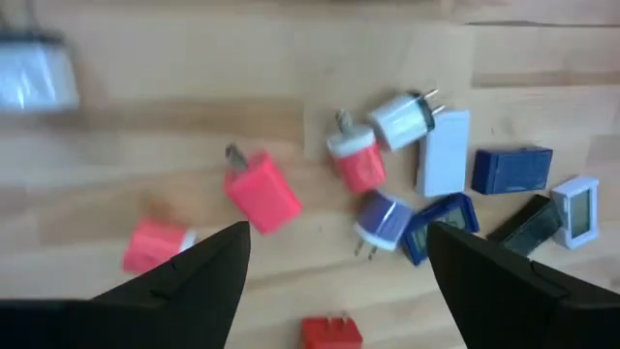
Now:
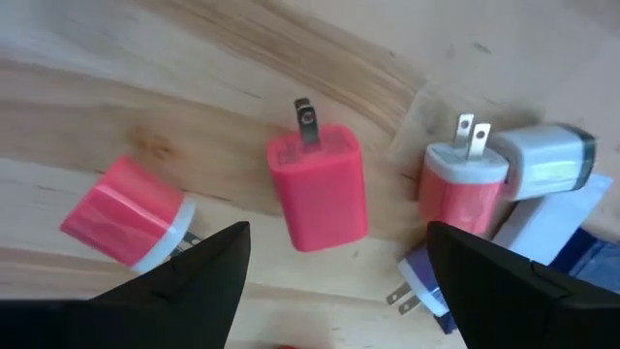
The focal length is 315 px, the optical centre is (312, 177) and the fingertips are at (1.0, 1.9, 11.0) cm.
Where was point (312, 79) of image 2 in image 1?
[234, 131]
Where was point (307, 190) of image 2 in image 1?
[248, 196]
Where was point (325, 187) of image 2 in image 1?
[258, 190]
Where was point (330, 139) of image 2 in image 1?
[254, 161]
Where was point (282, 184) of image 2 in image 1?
[233, 198]
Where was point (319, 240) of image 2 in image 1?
[271, 223]
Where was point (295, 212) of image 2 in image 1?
[249, 212]
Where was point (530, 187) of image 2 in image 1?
[399, 139]
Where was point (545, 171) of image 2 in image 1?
[398, 125]
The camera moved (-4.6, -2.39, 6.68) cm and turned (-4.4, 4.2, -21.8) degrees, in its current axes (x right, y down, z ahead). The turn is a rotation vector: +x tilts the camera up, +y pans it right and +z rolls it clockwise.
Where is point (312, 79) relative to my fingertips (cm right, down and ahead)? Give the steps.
In image 1: (234, 131)
Lens distortion: small
Without the rotation = (234, 131) rotated by (4.4, -4.2, 21.8) degrees = (236, 74)
Shift in x = 236 - 312 = -76 px
Pixels from centre = 236 - 312 = -76 px
Depth = (focal length · move right - pixels from centre · move ahead) / shift = (315 · (-4.6) - (-76) · 6.68) / (-76) = (-1449 - (-507.68)) / (-76) = -941.32 / (-76) = 12.4 cm
Right of the camera = (x - centre x) · depth / focal length = (312 - 312) · 12.4 / 315 = 0.0 cm
Down from the camera = (y - centre y) · depth / focal length = (79 - 177) · 12.4 / 315 = -3.9 cm
Offset = (right, down, depth) - fingertips = (0.0, -3.9, 12.4) - (1.0, 1.9, 11.0) = (-1.0, -5.8, 1.4) cm
Between the fingers? no
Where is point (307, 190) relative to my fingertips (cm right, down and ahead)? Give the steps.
In image 1: (248, 196)
Lens distortion: small
Without the rotation = (248, 196) rotated by (4.4, -4.2, 21.8) degrees = (226, 142)
Shift in x = 226 - 307 = -81 px
Pixels from centre = 226 - 312 = -86 px
Depth = (focal length · move right - pixels from centre · move ahead) / shift = (315 · (-4.6) - (-86) · 6.68) / (-81) = (-1449 - (-574.48)) / (-81) = -874.52 / (-81) = 10.8 cm
Right of the camera = (x - centre x) · depth / focal length = (307 - 312) · 10.8 / 315 = -0.2 cm
Down from the camera = (y - centre y) · depth / focal length = (190 - 177) · 10.8 / 315 = 0.4 cm
Offset = (right, down, depth) - fingertips = (-0.2, 0.4, 10.8) - (1.0, 1.9, 11.0) = (-1.2, -1.5, -0.2) cm
Between the fingers? maybe
